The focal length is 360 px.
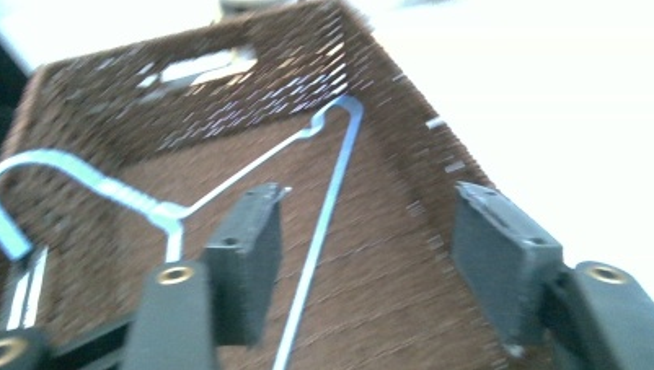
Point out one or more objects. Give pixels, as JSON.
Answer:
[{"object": "blue hanger", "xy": [323, 227]}]

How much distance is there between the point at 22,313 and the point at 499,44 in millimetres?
513

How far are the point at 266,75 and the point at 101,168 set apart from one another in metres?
0.173

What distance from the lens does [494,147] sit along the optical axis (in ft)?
1.106

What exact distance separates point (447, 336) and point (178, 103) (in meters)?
0.306

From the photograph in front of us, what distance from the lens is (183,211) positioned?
0.324 m

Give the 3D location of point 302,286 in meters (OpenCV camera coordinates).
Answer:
(-0.019, 0.077, 0.270)

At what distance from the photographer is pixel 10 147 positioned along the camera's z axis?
0.717ft

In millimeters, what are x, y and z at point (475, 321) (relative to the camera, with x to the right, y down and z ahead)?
(102, 95, 241)

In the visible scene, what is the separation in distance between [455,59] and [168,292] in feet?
1.448

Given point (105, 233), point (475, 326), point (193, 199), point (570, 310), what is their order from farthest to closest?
point (193, 199)
point (105, 233)
point (475, 326)
point (570, 310)

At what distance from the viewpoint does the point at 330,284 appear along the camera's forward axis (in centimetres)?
26.9

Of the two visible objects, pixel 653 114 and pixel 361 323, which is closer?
pixel 361 323

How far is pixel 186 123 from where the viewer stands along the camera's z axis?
357 millimetres

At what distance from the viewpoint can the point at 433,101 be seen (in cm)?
23.9

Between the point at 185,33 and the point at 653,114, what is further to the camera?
the point at 653,114

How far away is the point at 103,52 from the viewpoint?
0.292 meters

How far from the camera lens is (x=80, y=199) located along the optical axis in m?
0.273
